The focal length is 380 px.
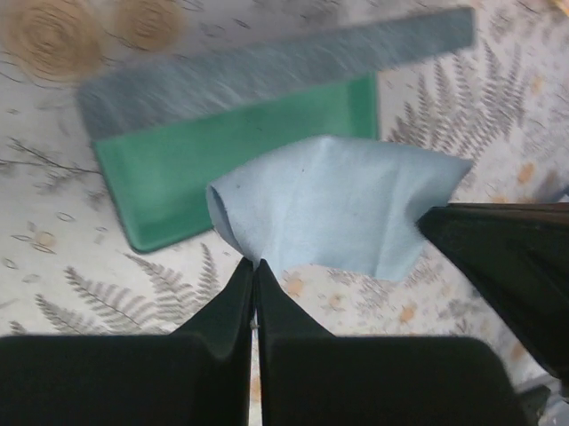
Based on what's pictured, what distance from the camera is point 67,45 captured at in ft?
0.52

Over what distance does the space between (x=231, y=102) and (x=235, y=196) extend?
3.0 centimetres

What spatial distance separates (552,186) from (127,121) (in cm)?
43.1

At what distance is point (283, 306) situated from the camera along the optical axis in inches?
3.81

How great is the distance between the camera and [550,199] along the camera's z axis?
407 millimetres

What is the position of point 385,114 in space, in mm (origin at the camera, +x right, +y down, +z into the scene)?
(67, -66, 261)

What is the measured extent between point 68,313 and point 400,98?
0.797 feet

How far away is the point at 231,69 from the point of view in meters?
0.12

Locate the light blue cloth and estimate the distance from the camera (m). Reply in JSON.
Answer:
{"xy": [336, 200], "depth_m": 0.160}

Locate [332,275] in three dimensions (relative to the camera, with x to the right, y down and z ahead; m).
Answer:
(0.034, 0.046, 0.282)

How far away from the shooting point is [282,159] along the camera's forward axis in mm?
134

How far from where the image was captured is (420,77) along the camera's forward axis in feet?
0.88

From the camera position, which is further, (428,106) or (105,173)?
(428,106)

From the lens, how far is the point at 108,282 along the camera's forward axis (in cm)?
20.0

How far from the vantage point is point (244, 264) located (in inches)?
5.33

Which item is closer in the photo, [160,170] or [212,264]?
[160,170]

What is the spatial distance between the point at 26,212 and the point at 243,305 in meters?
0.14
